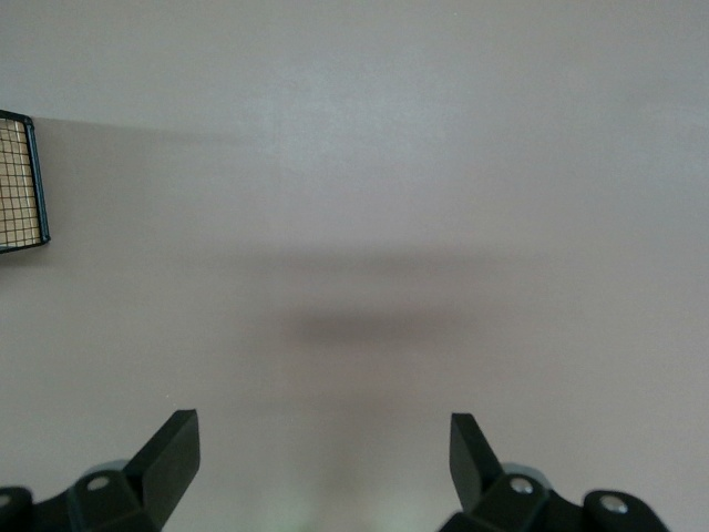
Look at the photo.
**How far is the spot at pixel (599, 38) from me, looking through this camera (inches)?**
Estimated at 20.1 inches.

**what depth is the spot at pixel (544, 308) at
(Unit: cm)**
57.7 centimeters.

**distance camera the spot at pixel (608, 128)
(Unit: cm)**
The spot at pixel (608, 128) sits about 53.1 centimeters away.

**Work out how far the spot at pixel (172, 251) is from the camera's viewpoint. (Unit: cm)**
Somewhere near 55.6 centimeters.

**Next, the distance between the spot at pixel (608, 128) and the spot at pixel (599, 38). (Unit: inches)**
About 4.2 inches apart.

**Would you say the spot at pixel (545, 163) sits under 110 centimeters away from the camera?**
Yes.

